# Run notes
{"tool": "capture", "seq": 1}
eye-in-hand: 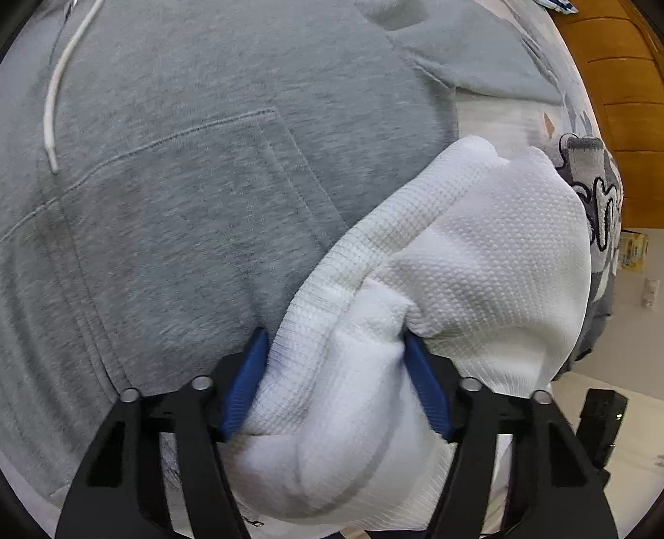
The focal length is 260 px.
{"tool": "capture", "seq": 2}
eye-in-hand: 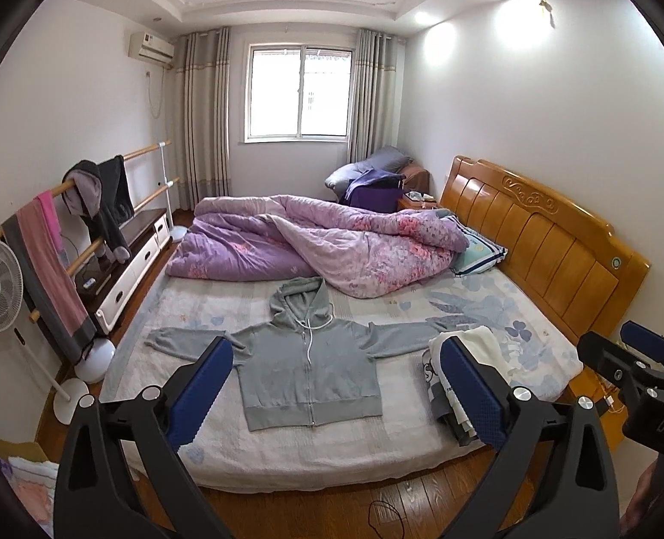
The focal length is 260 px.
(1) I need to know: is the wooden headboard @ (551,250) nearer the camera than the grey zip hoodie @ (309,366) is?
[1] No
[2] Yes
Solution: [1]
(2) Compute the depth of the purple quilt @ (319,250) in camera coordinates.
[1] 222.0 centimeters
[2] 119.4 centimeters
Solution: [2]
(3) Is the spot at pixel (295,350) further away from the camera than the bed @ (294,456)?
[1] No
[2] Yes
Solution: [2]
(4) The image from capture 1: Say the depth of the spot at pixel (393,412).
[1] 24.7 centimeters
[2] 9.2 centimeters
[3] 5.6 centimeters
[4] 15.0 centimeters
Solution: [2]
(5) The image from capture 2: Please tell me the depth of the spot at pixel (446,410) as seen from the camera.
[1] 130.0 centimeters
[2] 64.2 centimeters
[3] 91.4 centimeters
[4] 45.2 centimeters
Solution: [2]
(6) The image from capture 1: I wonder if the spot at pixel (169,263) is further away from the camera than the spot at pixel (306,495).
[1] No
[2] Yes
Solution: [2]
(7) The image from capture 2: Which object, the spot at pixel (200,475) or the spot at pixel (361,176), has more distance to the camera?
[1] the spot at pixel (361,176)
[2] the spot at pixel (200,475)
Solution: [1]
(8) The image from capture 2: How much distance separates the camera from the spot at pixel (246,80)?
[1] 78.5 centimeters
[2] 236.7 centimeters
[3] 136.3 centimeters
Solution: [2]
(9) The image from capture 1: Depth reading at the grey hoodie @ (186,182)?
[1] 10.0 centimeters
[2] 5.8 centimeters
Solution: [1]
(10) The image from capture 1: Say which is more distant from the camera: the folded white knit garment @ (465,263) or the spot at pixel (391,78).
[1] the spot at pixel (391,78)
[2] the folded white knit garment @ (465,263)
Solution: [1]
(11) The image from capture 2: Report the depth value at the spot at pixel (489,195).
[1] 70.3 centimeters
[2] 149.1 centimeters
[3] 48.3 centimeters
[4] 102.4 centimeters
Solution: [2]
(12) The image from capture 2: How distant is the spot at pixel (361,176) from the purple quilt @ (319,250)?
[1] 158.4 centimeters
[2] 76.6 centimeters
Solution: [1]
